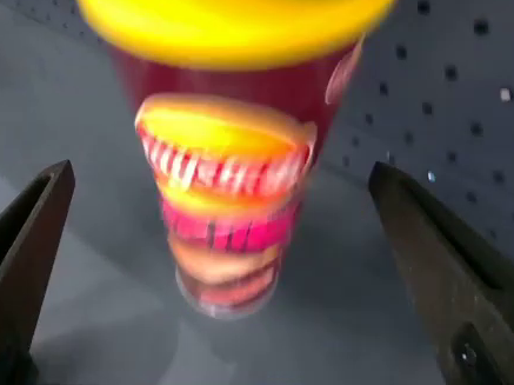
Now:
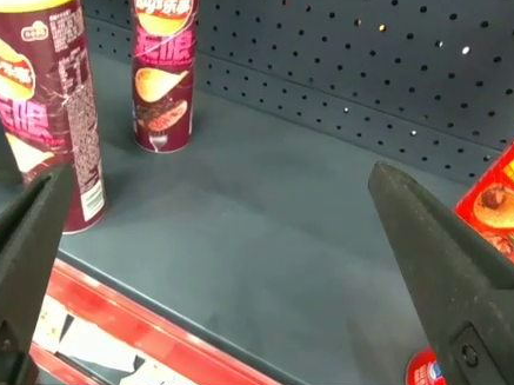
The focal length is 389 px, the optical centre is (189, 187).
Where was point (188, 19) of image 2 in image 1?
[302, 182]
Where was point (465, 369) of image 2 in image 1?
on the gripper
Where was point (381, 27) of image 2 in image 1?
out of view
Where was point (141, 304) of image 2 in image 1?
out of view
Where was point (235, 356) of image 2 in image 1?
out of view
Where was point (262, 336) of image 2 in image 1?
out of view
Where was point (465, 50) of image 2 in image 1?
out of view
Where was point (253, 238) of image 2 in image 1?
out of view
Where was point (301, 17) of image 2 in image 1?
out of view
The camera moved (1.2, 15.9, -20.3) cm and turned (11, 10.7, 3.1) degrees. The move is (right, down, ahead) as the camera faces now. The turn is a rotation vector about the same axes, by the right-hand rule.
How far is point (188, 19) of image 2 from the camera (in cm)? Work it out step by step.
Same point in image 1: (302, 182)
Lens distortion: small
With the camera's turn undone = (302, 182) rotated by (-11, -10.7, -3.1) degrees = (229, 252)
Parallax in y = 252 - 19 = 233 px
Pixels from centre = 252 - 187 = 65 px
Depth = (focal length * move down - pixels from centre * move ahead) / parallax = (389 * 15.9 - 65 * (-20.3)) / 233 = (6185.1 - (-1319.5)) / 233 = 7504.6 / 233 = 32.2 cm
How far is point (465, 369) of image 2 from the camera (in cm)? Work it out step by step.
Same point in image 1: it moves with the camera, so can't triangulate
Estimated depth ~ 8.0 cm
